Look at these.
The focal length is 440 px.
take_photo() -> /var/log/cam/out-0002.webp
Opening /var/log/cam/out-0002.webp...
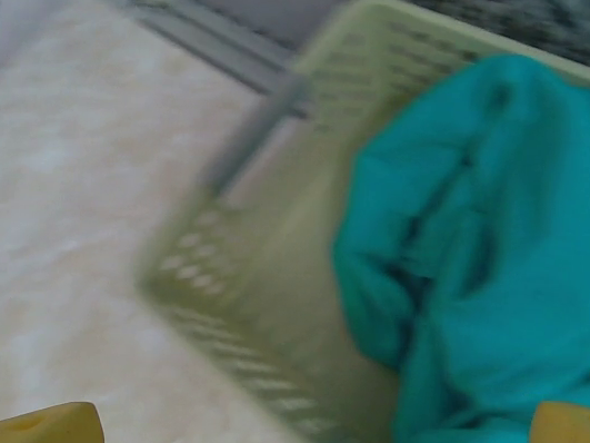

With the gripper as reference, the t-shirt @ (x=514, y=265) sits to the right.
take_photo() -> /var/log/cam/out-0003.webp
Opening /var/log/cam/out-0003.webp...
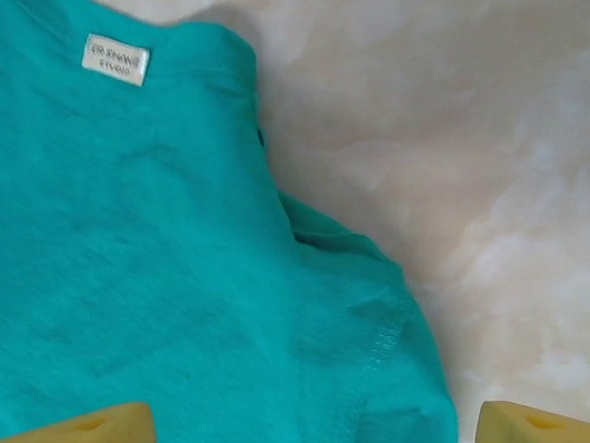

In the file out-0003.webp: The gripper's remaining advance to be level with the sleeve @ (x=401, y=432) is 2 inches.
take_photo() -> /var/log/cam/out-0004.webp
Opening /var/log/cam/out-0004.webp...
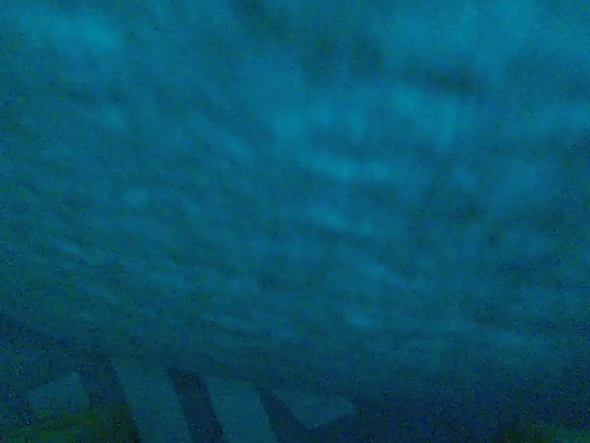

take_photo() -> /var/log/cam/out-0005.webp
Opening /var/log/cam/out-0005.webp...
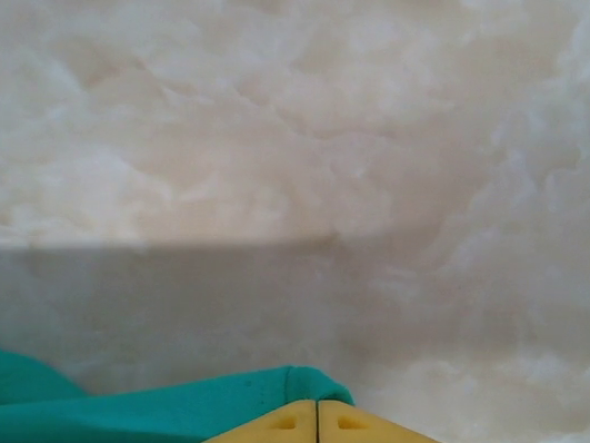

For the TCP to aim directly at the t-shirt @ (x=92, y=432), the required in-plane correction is 3 inches left and 2 inches down.
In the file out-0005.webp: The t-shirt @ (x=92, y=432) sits 6 inches from the camera.
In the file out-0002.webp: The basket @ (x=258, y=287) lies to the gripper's left.
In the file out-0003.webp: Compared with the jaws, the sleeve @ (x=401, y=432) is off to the right.
